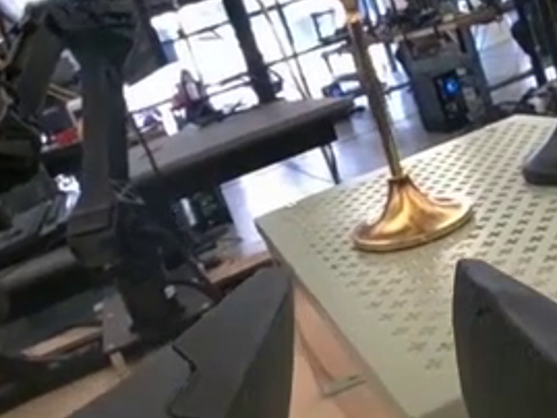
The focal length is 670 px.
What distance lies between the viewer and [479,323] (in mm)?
92

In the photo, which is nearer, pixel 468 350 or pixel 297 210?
pixel 468 350

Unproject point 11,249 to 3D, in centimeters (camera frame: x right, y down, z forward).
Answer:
(-43.7, 6.5, 112.9)

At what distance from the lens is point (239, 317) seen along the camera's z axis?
0.270 feet

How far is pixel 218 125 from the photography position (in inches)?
54.88

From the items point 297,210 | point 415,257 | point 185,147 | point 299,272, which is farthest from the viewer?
point 185,147

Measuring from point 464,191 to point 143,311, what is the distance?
46.1 centimetres

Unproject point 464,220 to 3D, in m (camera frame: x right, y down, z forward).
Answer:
(0.098, 0.006, 0.348)

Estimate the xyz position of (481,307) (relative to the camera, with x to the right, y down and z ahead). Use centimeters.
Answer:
(2.8, 1.3, 9.2)

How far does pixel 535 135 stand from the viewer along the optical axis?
45.4 cm

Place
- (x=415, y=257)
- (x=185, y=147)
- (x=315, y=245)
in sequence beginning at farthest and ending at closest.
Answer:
1. (x=185, y=147)
2. (x=315, y=245)
3. (x=415, y=257)

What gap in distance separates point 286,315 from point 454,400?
0.143 meters

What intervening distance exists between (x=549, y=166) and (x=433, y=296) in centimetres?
12.5

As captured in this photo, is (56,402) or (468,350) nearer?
(468,350)

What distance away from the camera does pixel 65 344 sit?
2.847 feet

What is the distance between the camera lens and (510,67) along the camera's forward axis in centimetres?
477.0

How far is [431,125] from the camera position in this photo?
499.3 centimetres

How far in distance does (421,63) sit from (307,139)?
13.142 ft

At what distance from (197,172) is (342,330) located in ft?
2.642

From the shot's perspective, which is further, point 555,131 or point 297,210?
point 297,210

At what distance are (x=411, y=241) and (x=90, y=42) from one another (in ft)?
1.758

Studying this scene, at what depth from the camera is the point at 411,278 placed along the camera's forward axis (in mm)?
307

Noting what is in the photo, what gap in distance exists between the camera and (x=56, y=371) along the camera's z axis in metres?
0.739
